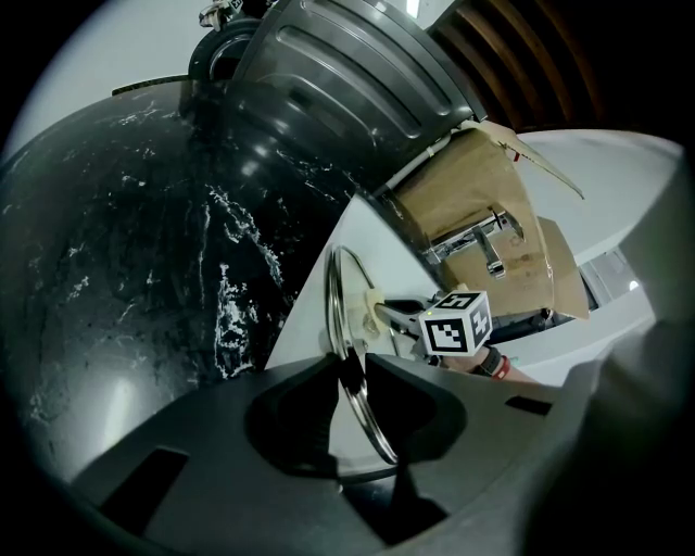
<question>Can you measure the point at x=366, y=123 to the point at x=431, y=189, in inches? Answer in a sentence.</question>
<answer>The estimated distance from the point at x=431, y=189 to the point at x=366, y=123 is 9.0 inches.</answer>
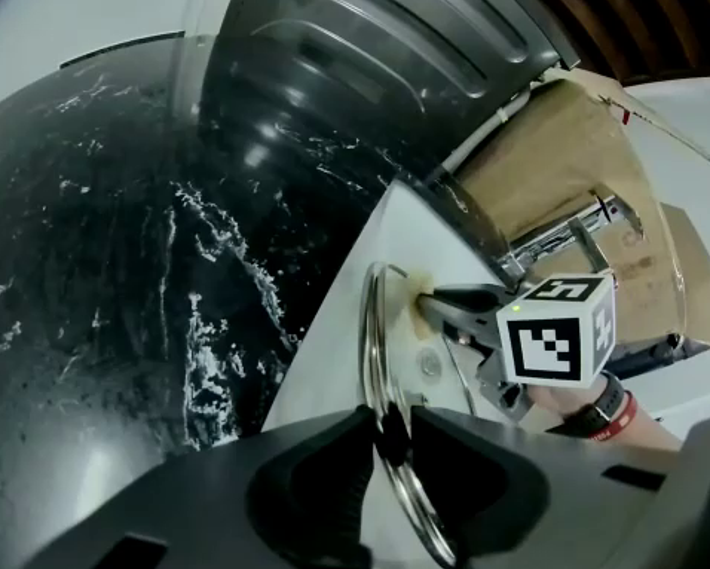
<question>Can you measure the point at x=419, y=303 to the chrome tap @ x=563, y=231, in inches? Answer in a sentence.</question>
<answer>The estimated distance from the chrome tap @ x=563, y=231 to the point at x=419, y=303 is 8.8 inches.</answer>
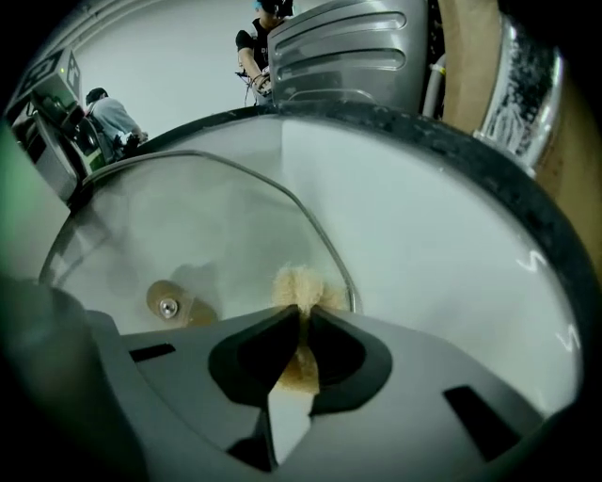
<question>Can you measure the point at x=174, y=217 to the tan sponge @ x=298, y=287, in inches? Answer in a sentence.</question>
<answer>The estimated distance from the tan sponge @ x=298, y=287 to the point at x=174, y=217 is 6.4 inches.</answer>
